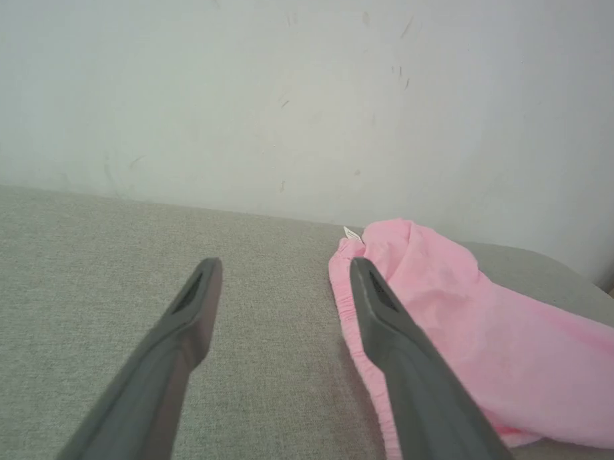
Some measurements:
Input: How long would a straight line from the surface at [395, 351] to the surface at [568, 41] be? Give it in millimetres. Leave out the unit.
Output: 693
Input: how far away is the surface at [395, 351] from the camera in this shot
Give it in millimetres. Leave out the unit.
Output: 73
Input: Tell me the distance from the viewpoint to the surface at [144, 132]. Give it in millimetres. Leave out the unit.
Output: 452
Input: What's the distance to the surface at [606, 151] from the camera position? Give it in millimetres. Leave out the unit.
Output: 680
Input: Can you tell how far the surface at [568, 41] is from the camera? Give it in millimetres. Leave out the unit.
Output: 523
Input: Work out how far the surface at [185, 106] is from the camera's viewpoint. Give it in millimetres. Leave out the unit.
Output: 446
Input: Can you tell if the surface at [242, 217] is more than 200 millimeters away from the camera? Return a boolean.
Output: true
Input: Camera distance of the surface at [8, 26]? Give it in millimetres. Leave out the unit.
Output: 349
